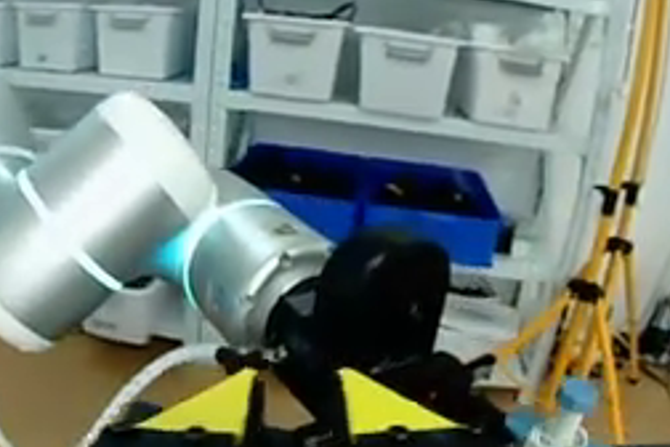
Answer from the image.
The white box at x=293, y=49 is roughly 0.8 feet across.
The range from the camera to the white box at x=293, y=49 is 5.1 feet.
